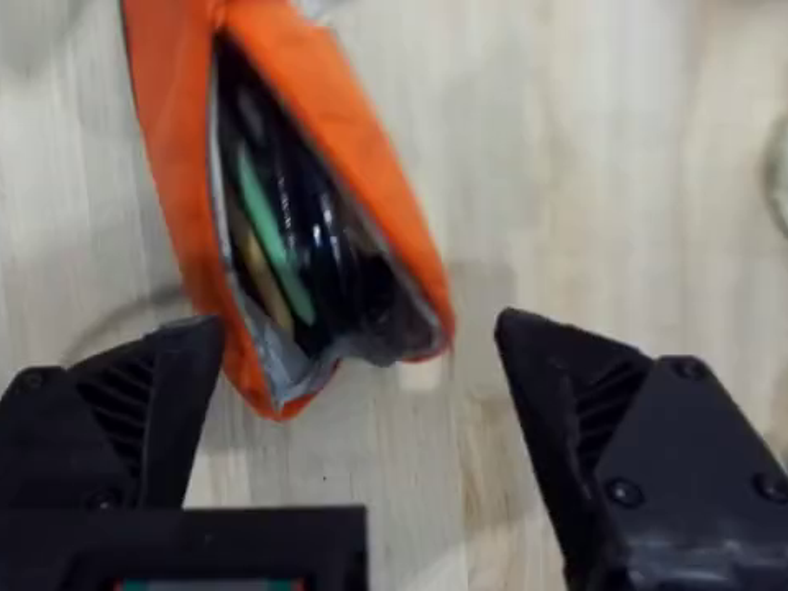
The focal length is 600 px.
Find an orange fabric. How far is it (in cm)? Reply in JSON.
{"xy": [289, 48], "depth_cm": 21.7}
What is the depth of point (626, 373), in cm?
14.2
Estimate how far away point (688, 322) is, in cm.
33.9
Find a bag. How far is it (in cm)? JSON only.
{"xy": [307, 253], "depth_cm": 27.4}
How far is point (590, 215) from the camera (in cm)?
32.7
